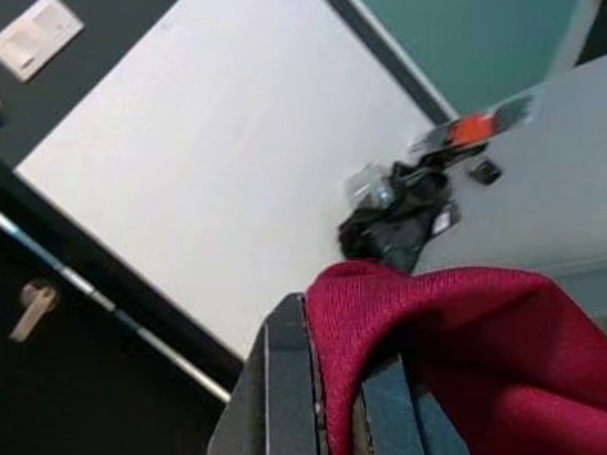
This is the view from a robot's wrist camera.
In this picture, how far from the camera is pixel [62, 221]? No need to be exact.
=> I'd estimate 99 cm.
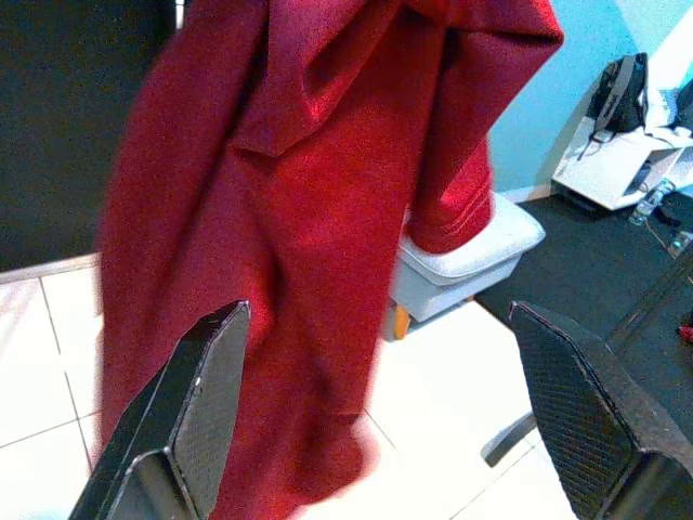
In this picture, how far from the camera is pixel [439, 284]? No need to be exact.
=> I'd estimate 100 cm.
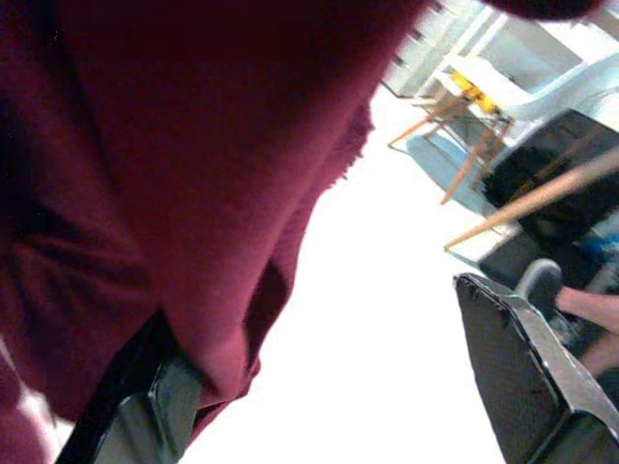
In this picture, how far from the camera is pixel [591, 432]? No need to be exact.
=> I'd estimate 6 cm.
